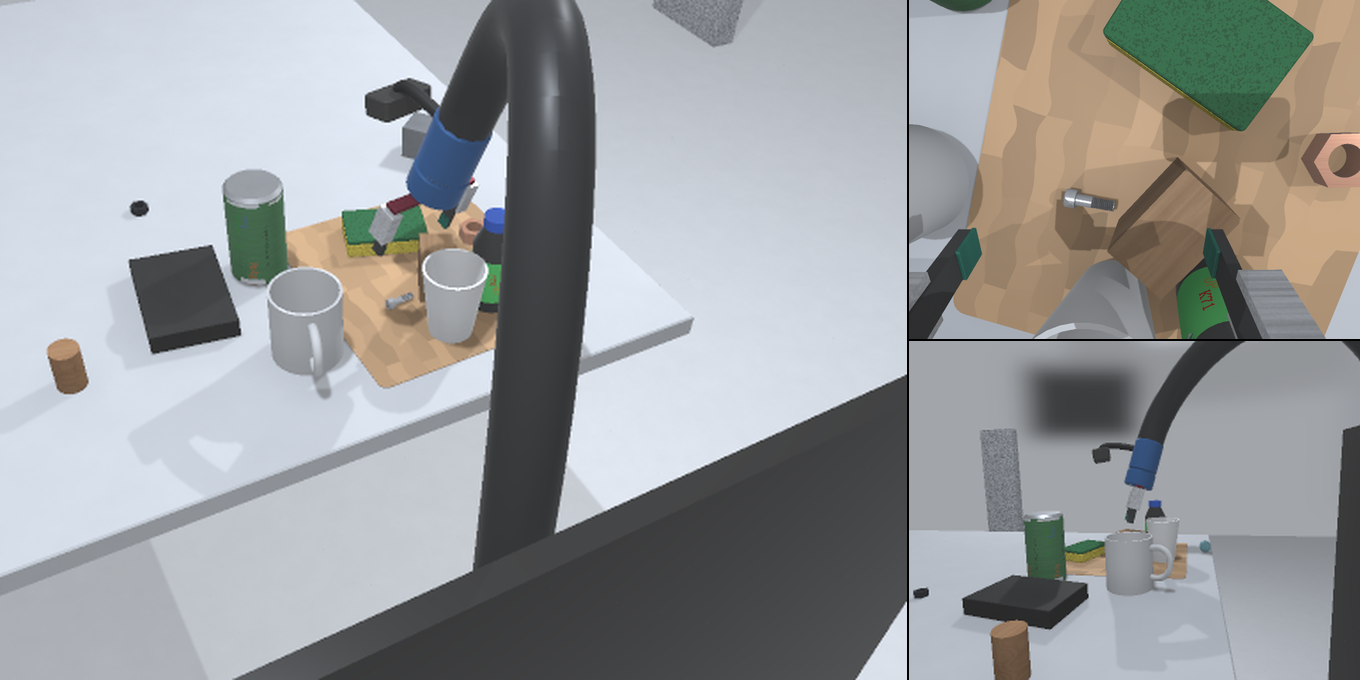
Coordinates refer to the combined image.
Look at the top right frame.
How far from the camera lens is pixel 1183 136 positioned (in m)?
0.21

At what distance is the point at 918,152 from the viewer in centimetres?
18.4

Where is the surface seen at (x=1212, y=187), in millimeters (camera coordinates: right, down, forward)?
(53, 12, 210)

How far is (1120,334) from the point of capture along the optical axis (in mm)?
135

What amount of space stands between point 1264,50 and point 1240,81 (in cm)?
2.1

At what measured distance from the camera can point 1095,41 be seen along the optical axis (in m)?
0.20

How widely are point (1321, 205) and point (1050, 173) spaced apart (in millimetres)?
183

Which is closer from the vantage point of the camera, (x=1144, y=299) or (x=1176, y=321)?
(x=1144, y=299)

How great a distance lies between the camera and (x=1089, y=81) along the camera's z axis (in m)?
0.20

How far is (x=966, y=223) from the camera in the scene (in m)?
0.23

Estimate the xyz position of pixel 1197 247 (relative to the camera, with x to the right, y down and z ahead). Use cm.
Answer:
(3.2, 4.0, 15.9)

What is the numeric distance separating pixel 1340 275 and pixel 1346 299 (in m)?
0.02

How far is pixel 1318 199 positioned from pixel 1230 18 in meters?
0.13

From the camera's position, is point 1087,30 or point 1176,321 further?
point 1176,321

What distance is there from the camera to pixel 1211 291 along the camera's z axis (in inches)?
6.88

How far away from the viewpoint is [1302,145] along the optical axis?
0.20 meters
